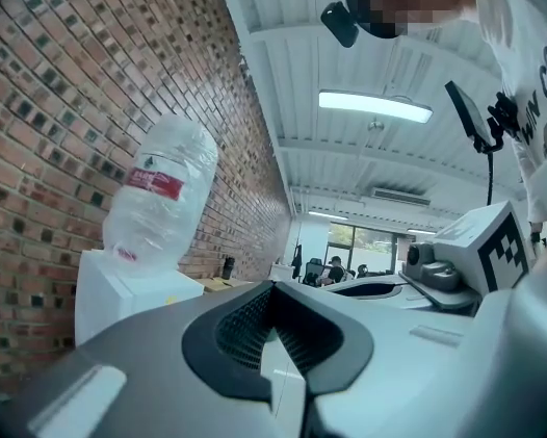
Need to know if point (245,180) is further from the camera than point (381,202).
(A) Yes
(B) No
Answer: B
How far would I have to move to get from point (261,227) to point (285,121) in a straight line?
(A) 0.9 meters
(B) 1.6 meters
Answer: B
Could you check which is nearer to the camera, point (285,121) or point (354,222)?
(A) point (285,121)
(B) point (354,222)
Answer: A
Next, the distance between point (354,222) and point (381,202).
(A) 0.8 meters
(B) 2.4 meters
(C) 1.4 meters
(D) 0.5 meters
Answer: C
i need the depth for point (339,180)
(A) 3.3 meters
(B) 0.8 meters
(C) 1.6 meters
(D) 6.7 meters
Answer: A
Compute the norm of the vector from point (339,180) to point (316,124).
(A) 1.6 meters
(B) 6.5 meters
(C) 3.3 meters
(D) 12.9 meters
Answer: A
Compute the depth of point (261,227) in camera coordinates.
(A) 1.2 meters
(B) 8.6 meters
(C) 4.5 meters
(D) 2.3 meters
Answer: D
